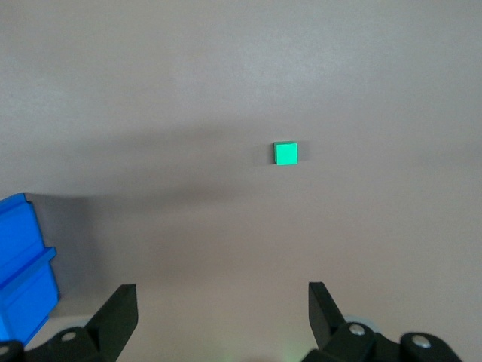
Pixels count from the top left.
Query: I need the width of the green cube.
(A) 26 mm
(B) 11 mm
(C) 17 mm
(D) 40 mm
Result: (D)
Query: How much distance separates the camera from the blue bin?
(A) 513 mm
(B) 973 mm
(C) 142 mm
(D) 270 mm
Result: (A)
